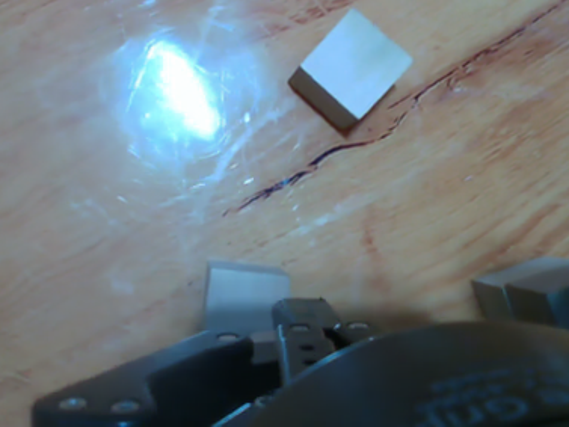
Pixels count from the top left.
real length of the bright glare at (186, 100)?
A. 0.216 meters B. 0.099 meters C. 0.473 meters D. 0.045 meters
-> D
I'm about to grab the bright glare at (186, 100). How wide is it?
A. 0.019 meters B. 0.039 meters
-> A
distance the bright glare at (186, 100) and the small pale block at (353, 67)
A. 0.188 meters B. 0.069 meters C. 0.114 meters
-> B
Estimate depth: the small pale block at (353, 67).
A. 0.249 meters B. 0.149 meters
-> A
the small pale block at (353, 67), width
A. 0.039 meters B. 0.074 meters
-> A
